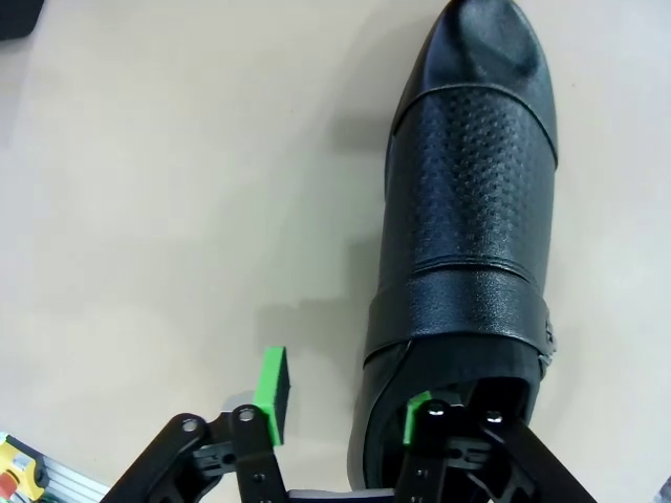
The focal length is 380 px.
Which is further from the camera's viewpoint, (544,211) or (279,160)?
(279,160)

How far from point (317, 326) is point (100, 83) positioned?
7.45 inches

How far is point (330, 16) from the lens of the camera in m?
0.167

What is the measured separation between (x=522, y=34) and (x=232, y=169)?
15.9cm

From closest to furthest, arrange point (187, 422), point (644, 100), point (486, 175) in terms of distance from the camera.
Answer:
point (187, 422), point (486, 175), point (644, 100)

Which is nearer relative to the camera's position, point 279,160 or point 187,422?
point 187,422

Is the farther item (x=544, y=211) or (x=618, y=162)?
(x=618, y=162)

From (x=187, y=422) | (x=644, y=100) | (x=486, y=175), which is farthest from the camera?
(x=644, y=100)

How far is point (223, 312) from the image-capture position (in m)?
0.206

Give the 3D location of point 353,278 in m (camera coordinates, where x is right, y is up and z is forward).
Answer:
(0.010, -0.010, 0.201)

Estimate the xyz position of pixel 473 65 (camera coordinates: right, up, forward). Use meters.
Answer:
(0.058, 0.082, 0.140)

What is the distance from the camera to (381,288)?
0.138 metres

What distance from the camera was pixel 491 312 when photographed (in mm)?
113

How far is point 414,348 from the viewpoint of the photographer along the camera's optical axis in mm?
115

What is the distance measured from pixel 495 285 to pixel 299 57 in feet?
0.465

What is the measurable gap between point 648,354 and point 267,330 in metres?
0.281

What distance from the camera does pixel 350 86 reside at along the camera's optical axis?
17.6cm

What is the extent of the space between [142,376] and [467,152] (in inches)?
8.89

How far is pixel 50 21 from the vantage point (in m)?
0.159

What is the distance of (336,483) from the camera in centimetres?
23.8

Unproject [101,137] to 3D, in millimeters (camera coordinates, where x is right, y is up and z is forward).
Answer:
(-133, 69, 181)

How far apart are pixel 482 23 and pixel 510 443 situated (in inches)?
6.57

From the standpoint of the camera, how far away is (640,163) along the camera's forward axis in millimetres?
182
